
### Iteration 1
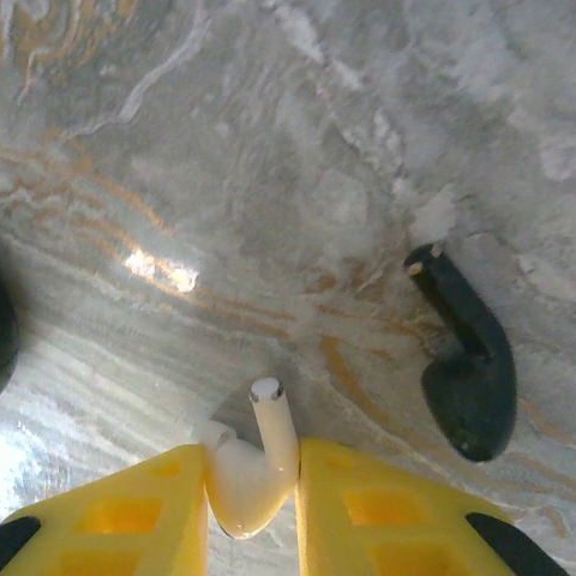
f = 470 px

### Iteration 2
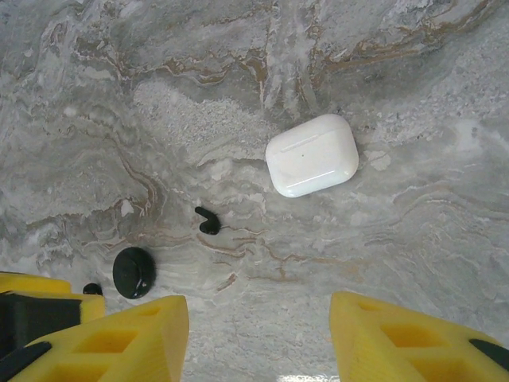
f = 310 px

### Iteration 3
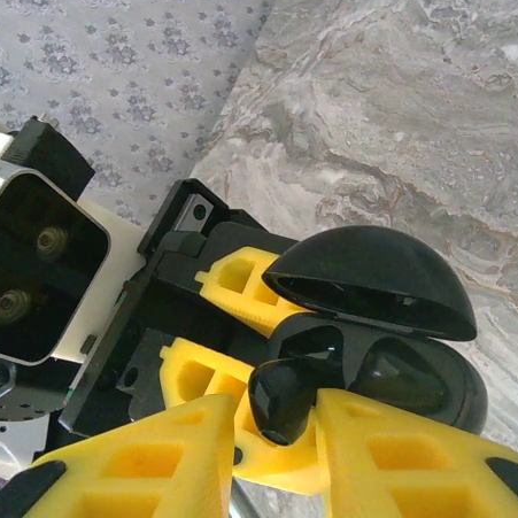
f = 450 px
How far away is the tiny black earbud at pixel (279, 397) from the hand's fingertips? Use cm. 0.9 cm
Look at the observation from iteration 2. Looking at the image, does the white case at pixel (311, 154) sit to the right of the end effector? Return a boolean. true
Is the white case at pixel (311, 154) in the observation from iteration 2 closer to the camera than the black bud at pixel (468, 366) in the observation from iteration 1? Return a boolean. false
